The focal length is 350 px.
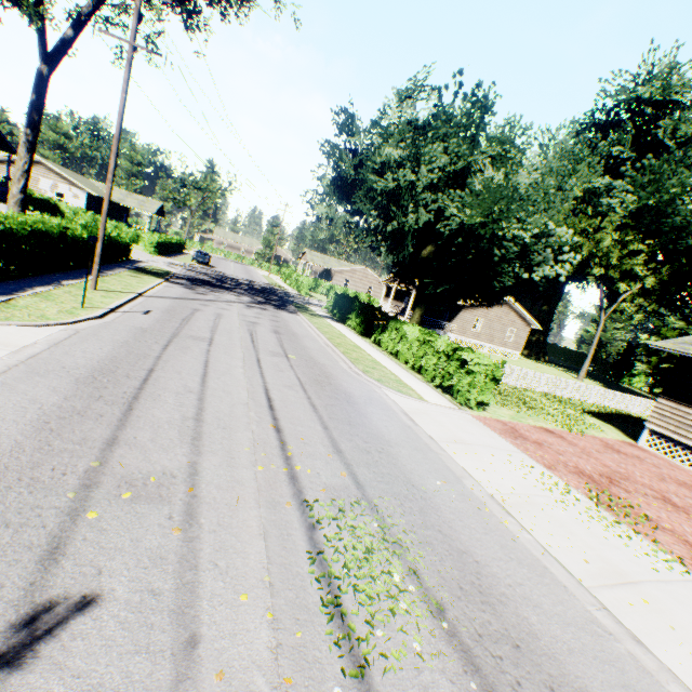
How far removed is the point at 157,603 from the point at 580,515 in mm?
7945

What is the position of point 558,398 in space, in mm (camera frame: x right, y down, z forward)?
(13644, 3368, 22219)

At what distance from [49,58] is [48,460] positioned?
65.9ft

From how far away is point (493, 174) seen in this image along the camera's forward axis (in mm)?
17859

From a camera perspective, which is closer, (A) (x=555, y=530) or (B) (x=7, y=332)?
(A) (x=555, y=530)

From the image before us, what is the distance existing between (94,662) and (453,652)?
10.7ft

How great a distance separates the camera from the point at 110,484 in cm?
442

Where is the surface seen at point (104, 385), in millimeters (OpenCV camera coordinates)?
(-4747, 775, 6797)

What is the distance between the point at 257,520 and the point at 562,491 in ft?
24.5

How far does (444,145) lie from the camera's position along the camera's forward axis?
48.3 feet

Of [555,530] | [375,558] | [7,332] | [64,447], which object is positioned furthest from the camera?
[7,332]

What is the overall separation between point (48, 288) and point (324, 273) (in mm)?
61673

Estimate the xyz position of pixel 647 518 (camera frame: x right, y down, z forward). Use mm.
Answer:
(7098, 4065, 8156)

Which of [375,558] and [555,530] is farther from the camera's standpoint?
[555,530]

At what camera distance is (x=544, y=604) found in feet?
15.0

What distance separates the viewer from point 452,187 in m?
15.7

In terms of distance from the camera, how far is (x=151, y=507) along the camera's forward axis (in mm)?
4258

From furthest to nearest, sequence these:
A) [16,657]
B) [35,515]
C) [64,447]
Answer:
[64,447], [35,515], [16,657]

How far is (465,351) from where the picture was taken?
45.7 feet

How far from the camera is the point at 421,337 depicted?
54.6 ft

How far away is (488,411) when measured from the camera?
13820 mm

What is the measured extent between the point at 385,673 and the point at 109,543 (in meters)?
3.03

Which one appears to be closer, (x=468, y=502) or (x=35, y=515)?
(x=35, y=515)
